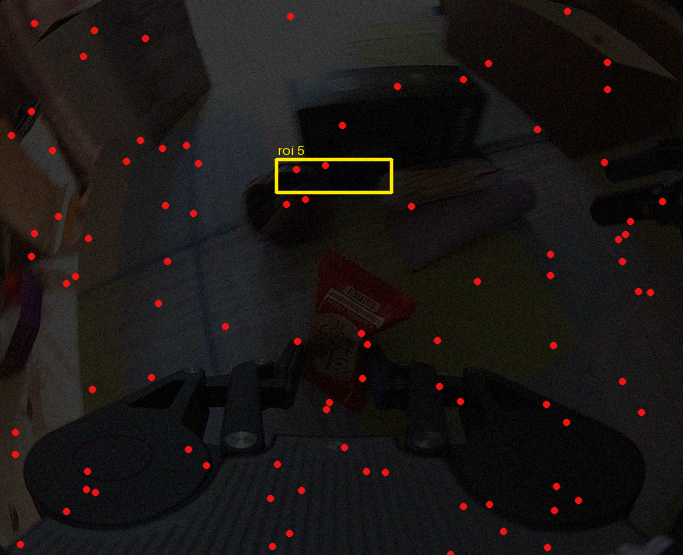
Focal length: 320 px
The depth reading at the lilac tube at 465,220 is 19.2 cm.
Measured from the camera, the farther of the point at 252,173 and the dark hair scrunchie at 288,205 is the point at 252,173.
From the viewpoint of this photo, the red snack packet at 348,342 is 13.7 cm away.
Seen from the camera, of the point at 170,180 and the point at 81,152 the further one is the point at 81,152.
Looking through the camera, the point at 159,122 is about 27.9 cm away.
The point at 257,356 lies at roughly 17.8 cm from the camera.
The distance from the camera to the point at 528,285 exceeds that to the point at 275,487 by 13.7 cm.
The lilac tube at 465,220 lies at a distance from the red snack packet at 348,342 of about 11.5 cm.
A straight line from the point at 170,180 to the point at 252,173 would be 8.2 cm long.
